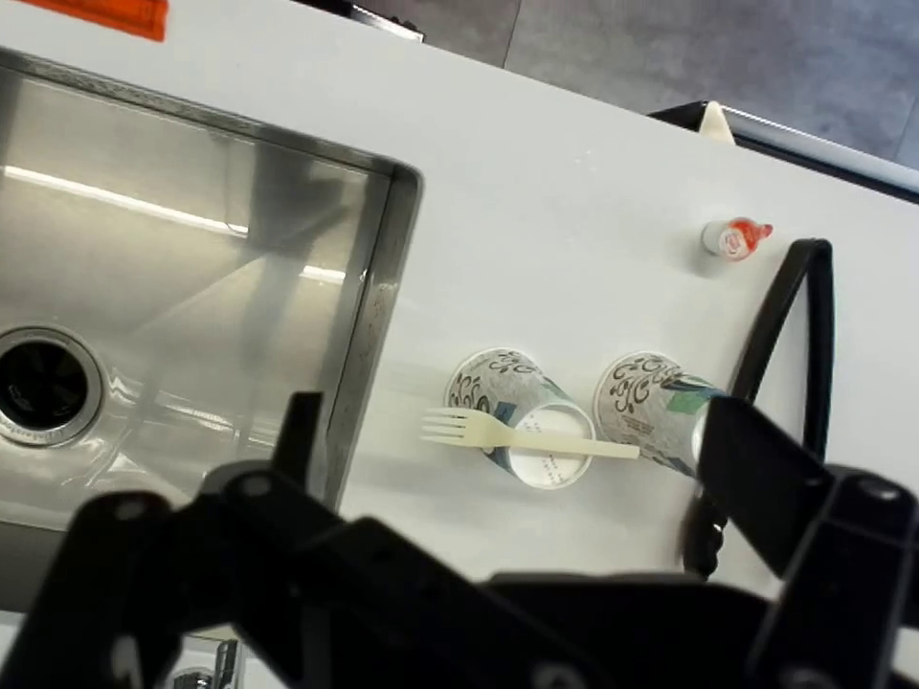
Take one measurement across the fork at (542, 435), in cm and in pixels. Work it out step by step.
Real span ≈ 12.7 cm
Endpoints: (423, 423), (611, 442)
Span in pixels = sqrt((611 - 423)^2 + (442 - 423)^2) = 189 px
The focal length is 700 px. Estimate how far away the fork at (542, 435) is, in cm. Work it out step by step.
Depth = focal length * real span / span in pixels = 700 * 12.7 / 189 = 47.0 cm
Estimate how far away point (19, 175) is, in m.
0.54
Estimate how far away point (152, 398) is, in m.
0.60
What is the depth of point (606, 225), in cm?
55.1
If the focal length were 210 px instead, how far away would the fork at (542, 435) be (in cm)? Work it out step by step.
Depth = focal length * real span / span in pixels = 210 * 12.7 / 189 = 14.1 cm
